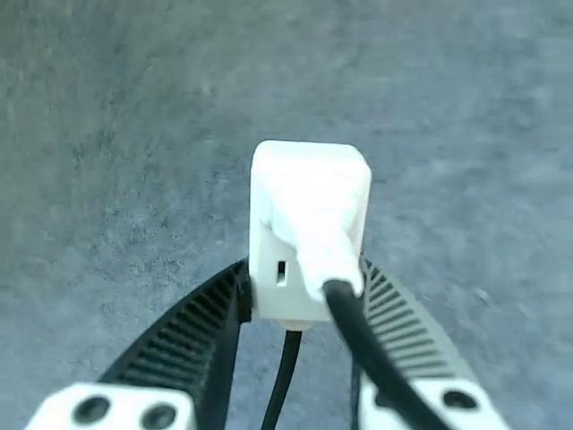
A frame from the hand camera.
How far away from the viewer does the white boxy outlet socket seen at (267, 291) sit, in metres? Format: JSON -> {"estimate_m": 0.126}
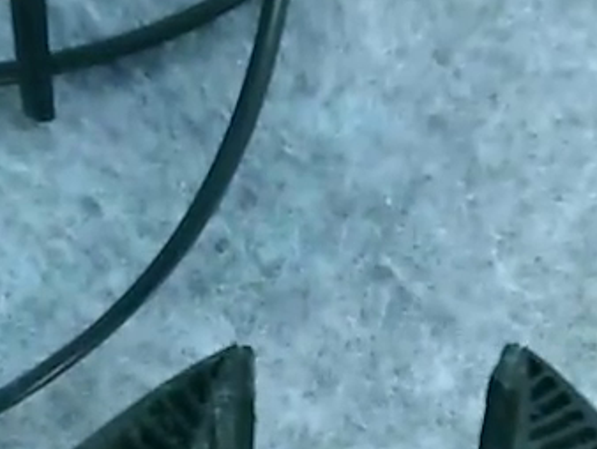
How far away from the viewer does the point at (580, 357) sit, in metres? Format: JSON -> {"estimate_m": 0.137}
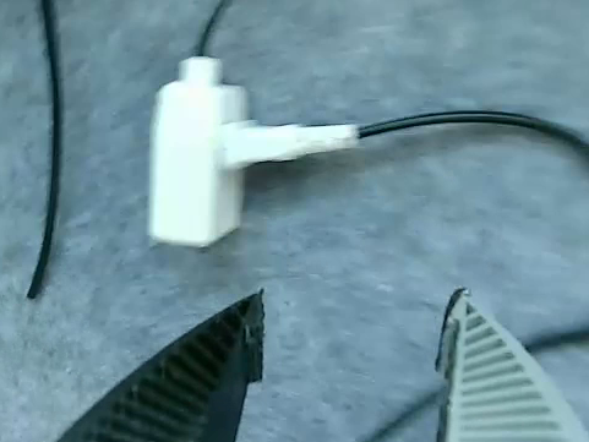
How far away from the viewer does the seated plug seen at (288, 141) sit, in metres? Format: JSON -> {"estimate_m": 0.173}
